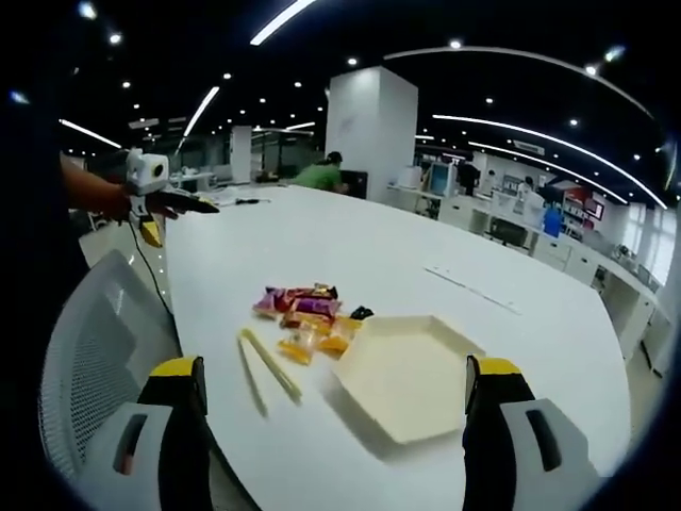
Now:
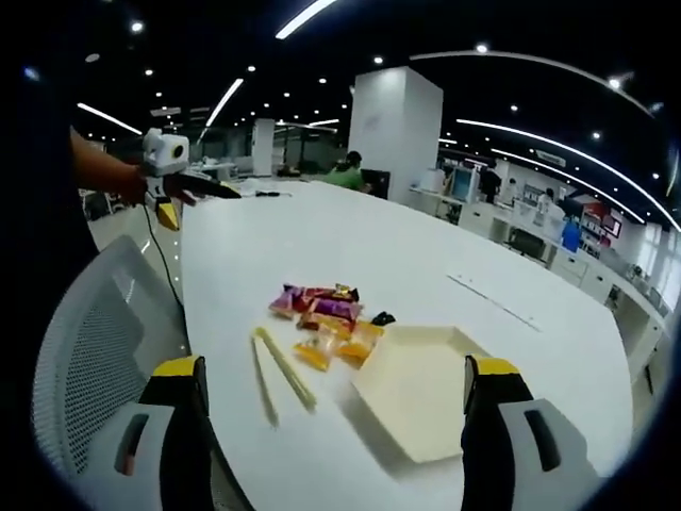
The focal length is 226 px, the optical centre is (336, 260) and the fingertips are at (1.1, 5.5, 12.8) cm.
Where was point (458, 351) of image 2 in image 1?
[437, 339]
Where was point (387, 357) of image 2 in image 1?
[366, 348]
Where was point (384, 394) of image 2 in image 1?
[365, 382]
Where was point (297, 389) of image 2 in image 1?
[283, 382]
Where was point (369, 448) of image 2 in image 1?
[354, 433]
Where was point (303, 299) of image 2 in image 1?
[285, 300]
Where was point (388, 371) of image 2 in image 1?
[368, 361]
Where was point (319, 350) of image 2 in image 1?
[301, 346]
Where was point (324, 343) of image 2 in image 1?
[305, 339]
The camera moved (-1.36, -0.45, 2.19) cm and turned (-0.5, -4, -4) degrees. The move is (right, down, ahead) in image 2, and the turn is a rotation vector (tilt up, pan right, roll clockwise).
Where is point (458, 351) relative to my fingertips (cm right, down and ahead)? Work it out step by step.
Same point in image 1: (437, 339)
Lens distortion: too large to triangulate
Depth by eye ≈ 29.0 cm
Right of the camera ≈ 18.7 cm
Down from the camera ≈ 14.0 cm
From the fingertips = (right, down, depth) − fingertips = (18.7, 14.0, 29.0) − (1.1, 5.5, 12.8) = (17.6, 8.5, 16.2) cm
Is that point where the fingertips would close? no
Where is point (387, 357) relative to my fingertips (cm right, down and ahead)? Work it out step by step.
Same point in image 1: (366, 348)
Lens distortion: too large to triangulate
Depth by eye ≈ 28.3 cm
Right of the camera ≈ 7.0 cm
Down from the camera ≈ 13.2 cm
From the fingertips = (right, down, depth) − fingertips = (7.0, 13.2, 28.3) − (1.1, 5.5, 12.8) = (5.9, 7.7, 15.5) cm
Is that point where the fingertips would close? no
